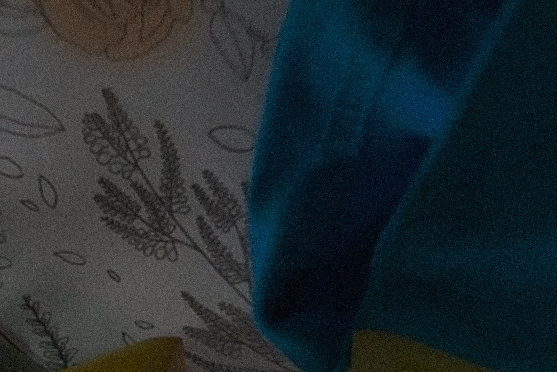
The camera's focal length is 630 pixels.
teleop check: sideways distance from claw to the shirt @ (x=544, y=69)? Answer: 42 millimeters right.
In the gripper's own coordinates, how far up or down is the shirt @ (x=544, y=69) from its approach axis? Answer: 39 millimeters up.
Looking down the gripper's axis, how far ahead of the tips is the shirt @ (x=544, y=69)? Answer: 22 millimeters.
